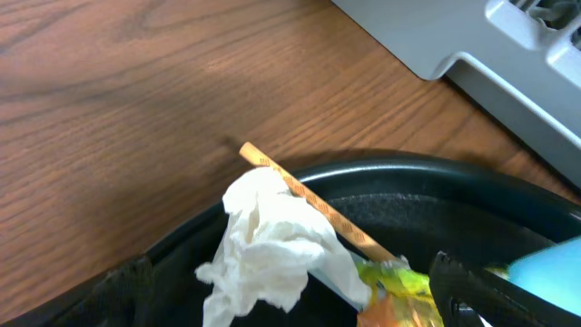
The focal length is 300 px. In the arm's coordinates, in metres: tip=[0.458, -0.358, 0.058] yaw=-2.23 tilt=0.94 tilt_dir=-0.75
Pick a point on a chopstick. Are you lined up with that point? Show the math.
Chopstick: at (376, 252)
Where the gripper would land if lowered vertically: (282, 277)
Offset right in the picture: about 0.044 m
Offset up in the picture: about 0.012 m
Picture right, in the arm's axes = (cos(yaw), sin(yaw)) = (cos(-2.23), sin(-2.23)) = (-0.612, -0.790)
Picture up, in the arm's axes = (-sin(yaw), cos(yaw)) = (0.790, -0.612)
Move = offset right * picture right + offset up * picture up = 0.044 * (-0.612, -0.790) + 0.012 * (0.790, -0.612) = (-0.017, -0.042) m
New position = tip + move = (0.458, -0.358) + (-0.017, -0.042) = (0.441, -0.400) m
Length of the move = sqrt((-0.017)^2 + (-0.042)^2) = 0.045 m
Lined up (within 0.02 m)? 0.045 >= 0.02, so no
